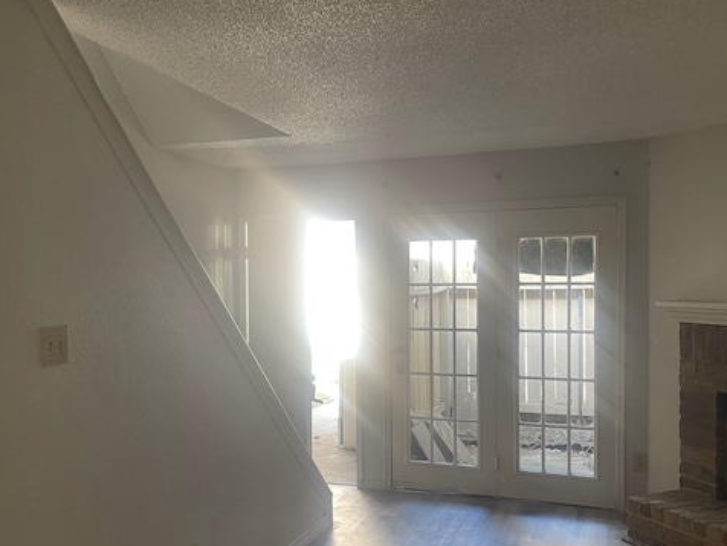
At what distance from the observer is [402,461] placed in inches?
202

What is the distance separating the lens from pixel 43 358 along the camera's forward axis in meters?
2.14

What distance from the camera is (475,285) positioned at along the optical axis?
4.96 meters

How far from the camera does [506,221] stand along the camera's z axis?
486cm

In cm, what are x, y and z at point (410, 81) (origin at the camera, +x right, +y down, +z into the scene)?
(20, -82, 314)

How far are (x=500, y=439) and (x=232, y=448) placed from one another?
2261 mm

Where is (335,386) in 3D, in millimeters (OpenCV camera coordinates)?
(-420, 1672, 10604)

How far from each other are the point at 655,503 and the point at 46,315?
3.34 meters

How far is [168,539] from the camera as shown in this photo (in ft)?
9.03

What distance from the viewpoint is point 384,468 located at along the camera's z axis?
5.16 m

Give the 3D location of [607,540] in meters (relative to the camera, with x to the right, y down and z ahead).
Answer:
(1.38, 1.52, 4.11)

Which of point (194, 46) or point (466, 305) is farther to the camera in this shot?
point (466, 305)

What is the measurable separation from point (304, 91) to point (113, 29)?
0.95m

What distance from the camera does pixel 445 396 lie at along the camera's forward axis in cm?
504

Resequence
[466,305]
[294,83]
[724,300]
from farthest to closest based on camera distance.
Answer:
[466,305], [724,300], [294,83]

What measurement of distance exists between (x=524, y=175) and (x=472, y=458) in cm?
195

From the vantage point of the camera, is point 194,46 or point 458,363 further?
point 458,363

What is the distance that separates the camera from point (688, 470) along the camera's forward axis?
425 cm

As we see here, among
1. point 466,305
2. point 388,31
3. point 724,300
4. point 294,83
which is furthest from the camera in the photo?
point 466,305

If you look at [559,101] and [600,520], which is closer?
[559,101]

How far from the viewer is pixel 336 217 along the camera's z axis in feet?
17.3

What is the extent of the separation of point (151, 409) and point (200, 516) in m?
0.61

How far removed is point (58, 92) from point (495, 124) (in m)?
2.42
